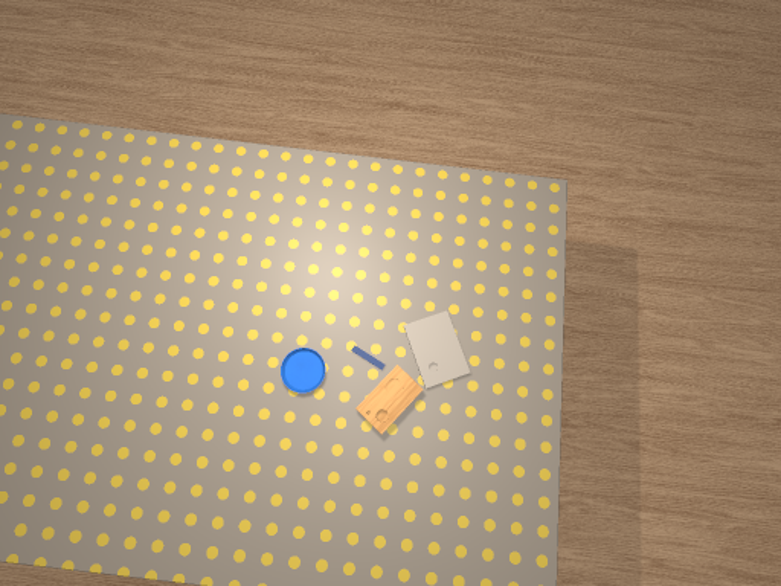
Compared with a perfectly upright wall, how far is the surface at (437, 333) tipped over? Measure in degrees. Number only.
90
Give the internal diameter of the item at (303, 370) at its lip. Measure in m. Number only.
0.09
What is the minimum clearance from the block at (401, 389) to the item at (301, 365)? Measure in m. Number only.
0.08
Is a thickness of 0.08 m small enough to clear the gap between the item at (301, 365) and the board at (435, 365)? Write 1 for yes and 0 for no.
1
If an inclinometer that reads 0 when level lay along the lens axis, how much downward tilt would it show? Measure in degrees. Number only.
77
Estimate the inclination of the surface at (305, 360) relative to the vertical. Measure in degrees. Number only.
89
